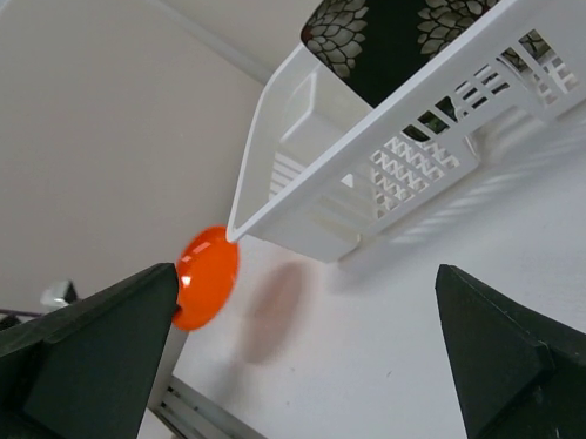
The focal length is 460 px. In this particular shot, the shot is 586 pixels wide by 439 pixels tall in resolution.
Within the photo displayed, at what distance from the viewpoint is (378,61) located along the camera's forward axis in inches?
18.88

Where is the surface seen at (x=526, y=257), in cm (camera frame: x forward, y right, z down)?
(36.5, 19.1, 3.1)

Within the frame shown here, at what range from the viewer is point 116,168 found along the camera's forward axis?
3.000 ft

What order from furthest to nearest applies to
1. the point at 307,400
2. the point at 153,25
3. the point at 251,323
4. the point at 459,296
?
the point at 153,25 → the point at 251,323 → the point at 307,400 → the point at 459,296

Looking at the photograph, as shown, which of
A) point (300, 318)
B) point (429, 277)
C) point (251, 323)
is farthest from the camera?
point (251, 323)

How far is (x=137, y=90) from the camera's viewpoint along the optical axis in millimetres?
949

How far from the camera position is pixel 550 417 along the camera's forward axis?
0.07 meters

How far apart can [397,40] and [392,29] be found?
0.48 inches

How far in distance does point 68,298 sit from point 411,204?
0.48m

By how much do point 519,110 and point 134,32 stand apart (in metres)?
0.80

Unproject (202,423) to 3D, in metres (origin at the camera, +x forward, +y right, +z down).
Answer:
(0.691, -0.133, 0.301)

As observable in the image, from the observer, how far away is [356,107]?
0.66 meters

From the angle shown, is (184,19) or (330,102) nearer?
(330,102)

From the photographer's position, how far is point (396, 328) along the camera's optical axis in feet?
1.49

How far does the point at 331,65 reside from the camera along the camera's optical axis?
0.49 metres

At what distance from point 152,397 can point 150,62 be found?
2.187ft

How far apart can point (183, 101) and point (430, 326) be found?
0.77 m

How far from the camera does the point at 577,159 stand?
0.37 m

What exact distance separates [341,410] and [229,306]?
14.89 inches

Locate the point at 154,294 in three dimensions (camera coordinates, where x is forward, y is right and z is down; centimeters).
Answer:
(13.2, -3.9, 2.1)

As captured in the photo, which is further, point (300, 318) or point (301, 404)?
point (300, 318)

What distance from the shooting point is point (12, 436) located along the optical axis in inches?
2.95

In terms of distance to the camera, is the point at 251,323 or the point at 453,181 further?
the point at 251,323
